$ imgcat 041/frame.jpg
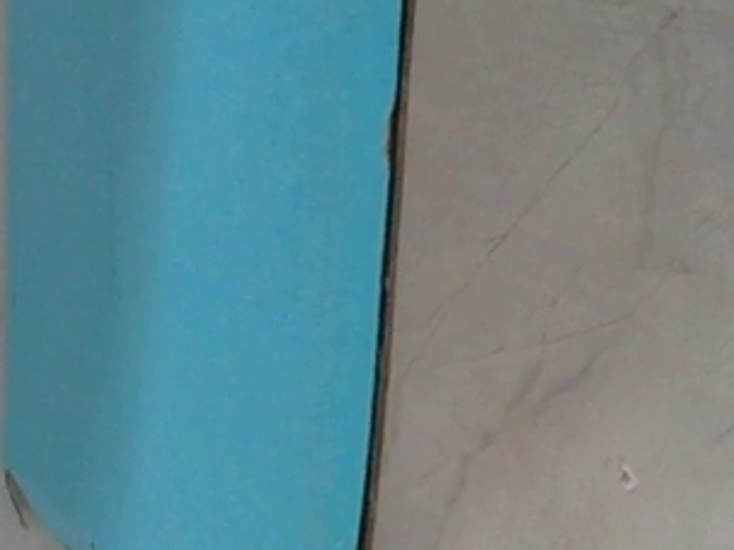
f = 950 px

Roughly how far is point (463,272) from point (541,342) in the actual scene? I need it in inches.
1.4 in
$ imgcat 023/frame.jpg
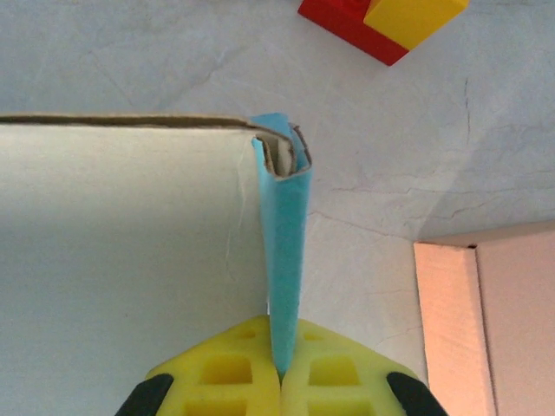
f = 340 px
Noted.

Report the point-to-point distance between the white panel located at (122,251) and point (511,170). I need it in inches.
9.5 in
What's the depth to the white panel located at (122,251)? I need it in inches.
6.0 in
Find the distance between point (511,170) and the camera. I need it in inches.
8.8 in
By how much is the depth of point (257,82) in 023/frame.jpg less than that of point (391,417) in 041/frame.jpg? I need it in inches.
6.2 in
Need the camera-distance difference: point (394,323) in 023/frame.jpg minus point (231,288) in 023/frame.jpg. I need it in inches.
1.4 in
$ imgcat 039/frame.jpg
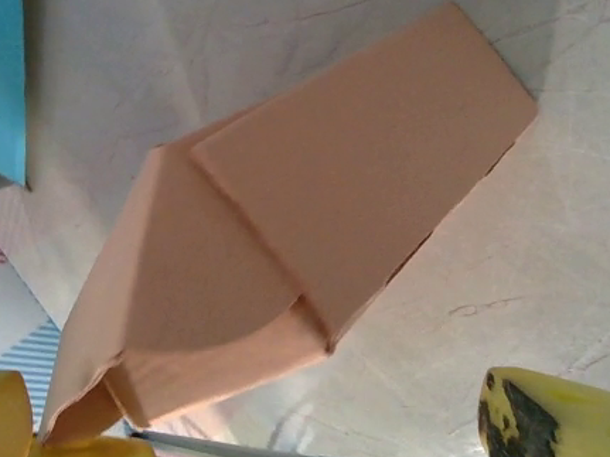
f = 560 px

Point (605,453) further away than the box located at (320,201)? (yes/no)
No
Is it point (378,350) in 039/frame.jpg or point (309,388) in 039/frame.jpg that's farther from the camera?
Point (309,388) in 039/frame.jpg
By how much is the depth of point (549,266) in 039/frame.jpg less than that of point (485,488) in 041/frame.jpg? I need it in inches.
5.5 in
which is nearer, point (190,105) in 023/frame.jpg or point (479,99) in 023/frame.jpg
Point (190,105) in 023/frame.jpg
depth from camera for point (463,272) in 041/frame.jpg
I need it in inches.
13.5 in
